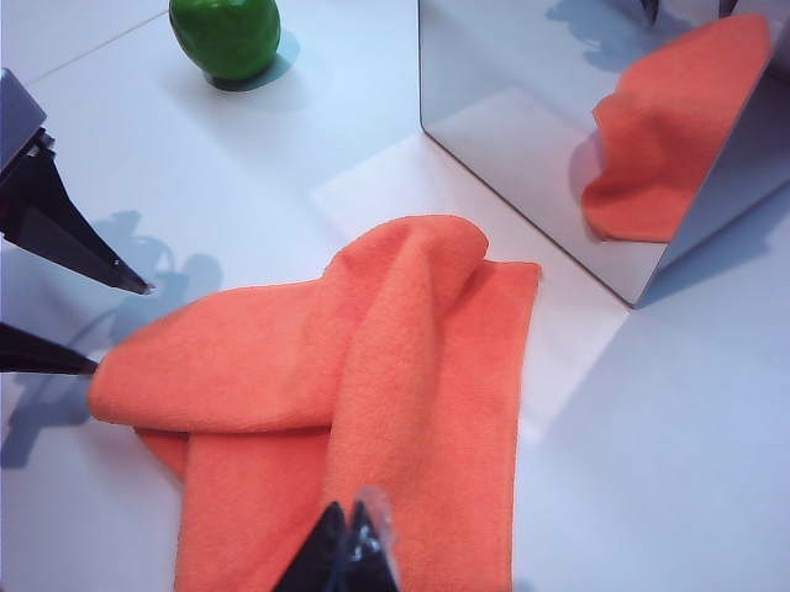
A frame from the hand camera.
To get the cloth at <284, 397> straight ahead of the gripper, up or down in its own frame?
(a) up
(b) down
(b) down
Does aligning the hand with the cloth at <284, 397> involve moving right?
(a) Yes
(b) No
(b) No
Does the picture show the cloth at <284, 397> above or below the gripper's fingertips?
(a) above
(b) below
(a) above
